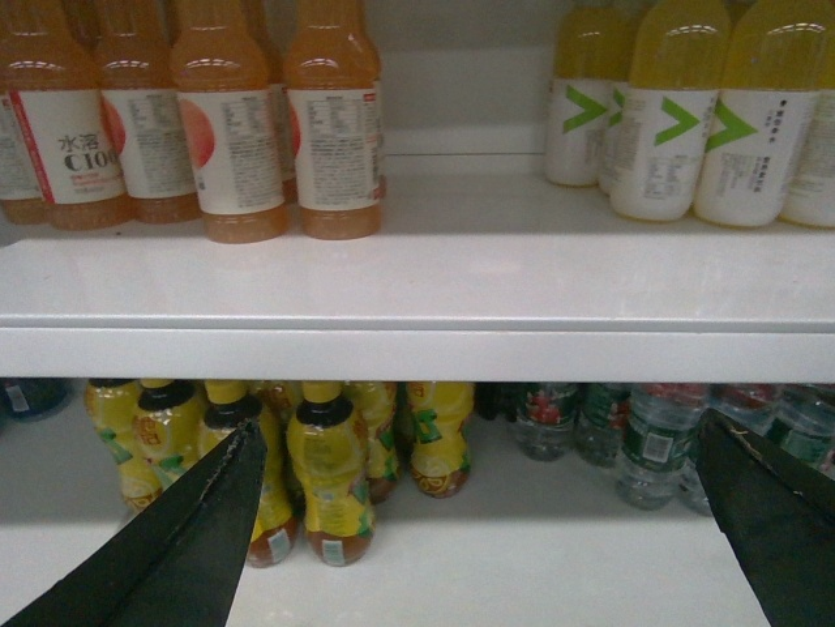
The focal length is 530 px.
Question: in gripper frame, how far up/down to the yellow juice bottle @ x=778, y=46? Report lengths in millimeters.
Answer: 54mm up.

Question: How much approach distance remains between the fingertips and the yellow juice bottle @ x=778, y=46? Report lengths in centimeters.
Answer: Roughly 32.9cm.

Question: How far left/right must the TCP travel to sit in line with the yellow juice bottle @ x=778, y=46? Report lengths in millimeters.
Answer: 232mm to the right.

